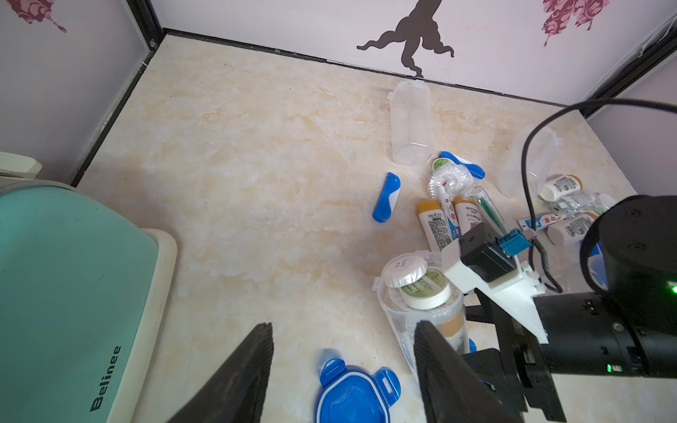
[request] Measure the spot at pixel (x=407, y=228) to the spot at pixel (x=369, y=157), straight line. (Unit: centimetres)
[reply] 14.7 cm
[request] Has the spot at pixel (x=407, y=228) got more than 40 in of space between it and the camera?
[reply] nope
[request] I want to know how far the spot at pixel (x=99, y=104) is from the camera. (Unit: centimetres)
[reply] 41.0 cm
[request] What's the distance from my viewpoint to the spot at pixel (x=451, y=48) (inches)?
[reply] 23.5 in
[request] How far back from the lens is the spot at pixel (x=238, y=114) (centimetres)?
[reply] 43.8 cm
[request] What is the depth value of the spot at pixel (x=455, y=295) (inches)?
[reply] 7.9 in
